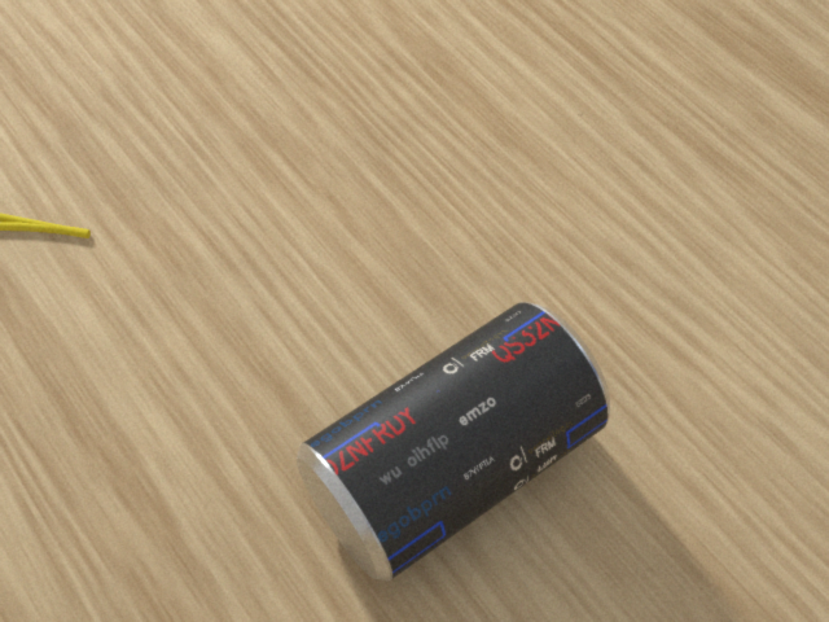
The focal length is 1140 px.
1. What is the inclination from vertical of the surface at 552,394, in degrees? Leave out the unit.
54
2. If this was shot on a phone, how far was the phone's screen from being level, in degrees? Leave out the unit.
33
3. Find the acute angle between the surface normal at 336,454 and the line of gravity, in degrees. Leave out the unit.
17
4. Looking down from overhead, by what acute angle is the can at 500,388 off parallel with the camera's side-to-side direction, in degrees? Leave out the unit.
36
